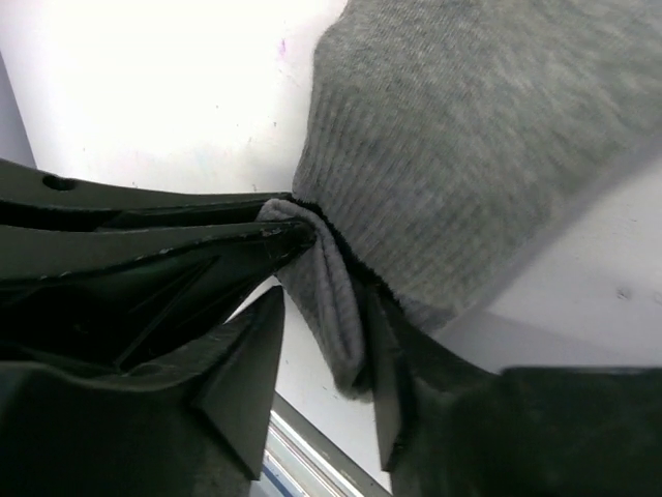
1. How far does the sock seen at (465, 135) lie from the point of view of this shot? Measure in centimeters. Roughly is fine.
11 cm
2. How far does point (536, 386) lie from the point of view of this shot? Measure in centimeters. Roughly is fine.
3 cm
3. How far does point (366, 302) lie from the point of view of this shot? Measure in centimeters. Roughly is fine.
14 cm
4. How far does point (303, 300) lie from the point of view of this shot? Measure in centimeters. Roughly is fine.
16 cm
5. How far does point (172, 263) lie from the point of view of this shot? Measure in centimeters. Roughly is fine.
13 cm
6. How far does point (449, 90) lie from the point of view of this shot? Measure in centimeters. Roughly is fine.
11 cm
